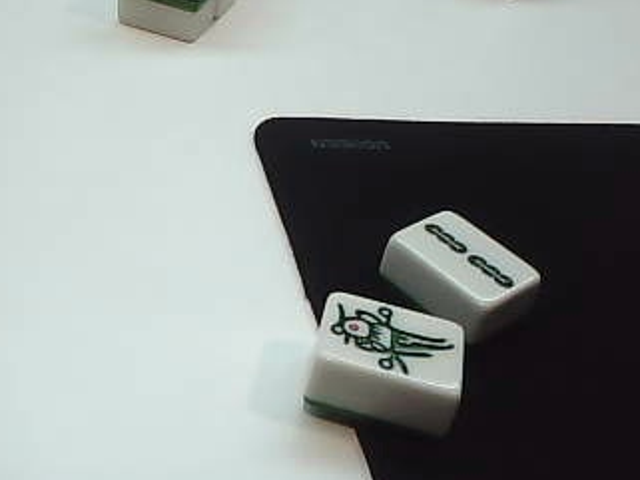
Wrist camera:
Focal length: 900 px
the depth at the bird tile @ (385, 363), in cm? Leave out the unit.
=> 26.8
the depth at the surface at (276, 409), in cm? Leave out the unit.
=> 28.0
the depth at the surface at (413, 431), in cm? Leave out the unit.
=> 27.7
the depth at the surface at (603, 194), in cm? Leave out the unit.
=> 40.9
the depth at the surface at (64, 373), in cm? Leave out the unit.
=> 27.3
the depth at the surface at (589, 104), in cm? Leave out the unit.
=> 48.2
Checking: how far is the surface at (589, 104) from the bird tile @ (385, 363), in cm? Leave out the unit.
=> 26.6
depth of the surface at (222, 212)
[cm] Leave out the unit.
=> 35.3
